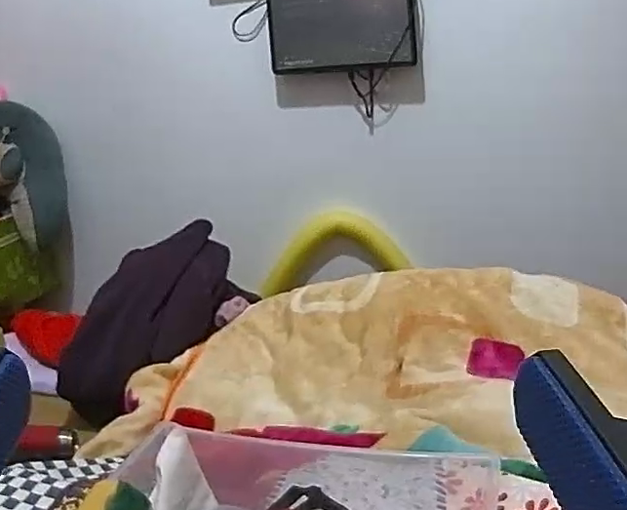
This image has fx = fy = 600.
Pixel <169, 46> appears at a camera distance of 1.7 metres.
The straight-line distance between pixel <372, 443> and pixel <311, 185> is 1.2 metres.
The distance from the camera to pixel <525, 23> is 1.5 metres.
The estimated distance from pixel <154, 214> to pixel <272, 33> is 0.7 metres.
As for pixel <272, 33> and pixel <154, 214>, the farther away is pixel <154, 214>.
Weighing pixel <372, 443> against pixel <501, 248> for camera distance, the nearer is pixel <372, 443>.
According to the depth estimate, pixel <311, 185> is 1.7 metres from the camera.
